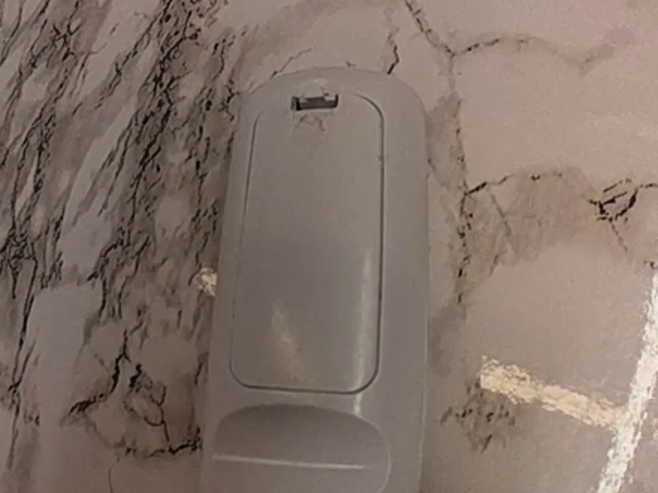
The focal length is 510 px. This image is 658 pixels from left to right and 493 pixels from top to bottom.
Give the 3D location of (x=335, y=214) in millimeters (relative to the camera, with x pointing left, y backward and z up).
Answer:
(-1, -95, 6)

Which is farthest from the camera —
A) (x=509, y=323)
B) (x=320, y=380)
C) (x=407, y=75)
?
(x=407, y=75)

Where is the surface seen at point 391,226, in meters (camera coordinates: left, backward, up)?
(-0.012, -0.095, 0.004)

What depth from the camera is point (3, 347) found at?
0.14 metres

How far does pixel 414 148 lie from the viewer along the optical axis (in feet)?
0.34

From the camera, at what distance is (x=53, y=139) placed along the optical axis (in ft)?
0.51

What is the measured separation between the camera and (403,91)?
0.11 meters

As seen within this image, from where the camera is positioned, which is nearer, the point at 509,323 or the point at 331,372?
the point at 331,372

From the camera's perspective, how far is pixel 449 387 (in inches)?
4.29

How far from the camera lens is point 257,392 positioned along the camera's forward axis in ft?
0.29

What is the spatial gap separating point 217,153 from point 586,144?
0.10 meters

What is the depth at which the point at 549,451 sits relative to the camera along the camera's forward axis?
0.329 ft

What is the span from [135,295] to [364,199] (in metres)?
0.07

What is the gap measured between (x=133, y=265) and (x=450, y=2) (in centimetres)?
11.9

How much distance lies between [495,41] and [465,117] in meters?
0.03

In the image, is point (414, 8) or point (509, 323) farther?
point (414, 8)

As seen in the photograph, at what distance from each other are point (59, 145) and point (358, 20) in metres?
0.11

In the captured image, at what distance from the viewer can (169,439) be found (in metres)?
0.12

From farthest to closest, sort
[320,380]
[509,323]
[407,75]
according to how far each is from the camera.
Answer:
[407,75] > [509,323] > [320,380]

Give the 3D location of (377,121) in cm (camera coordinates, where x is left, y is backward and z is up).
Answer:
(-1.0, -10.1, 2.5)

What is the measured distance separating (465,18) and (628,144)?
57 millimetres

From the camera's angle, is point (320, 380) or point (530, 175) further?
point (530, 175)

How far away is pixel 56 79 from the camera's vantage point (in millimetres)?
163
